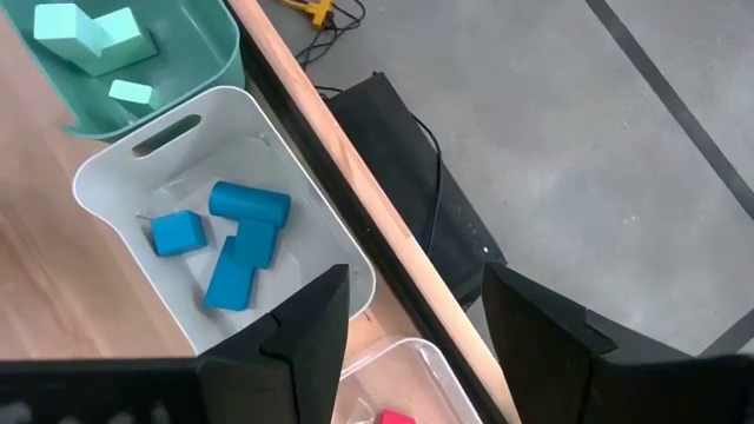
[request] Assuming the lens faces north, is the light teal block located at <68, 33> west or east of the cube located at <255, 236>?
[reply] West.
[request] Counting the light teal block located at <68, 33> and the cube located at <255, 236>, how many lie further left in the image than the cube located at <255, 236>: none or one?
[reply] One.
[request] Taking the gripper as zero, is the blue block located at <179, 237>'s sideways error toward the camera's right or left?
[reply] Left.
[request] Scanning the photo from top to bottom, which of the light teal block located at <68, 33> or the cube located at <255, 236> would you reach last?
[reply] The cube.
[request] From the camera's perspective, if the gripper moves sideways to knock the blue block located at <179, 237> aside, is the gripper side farthest from the blue block located at <179, 237> its right or left?
[reply] Right.
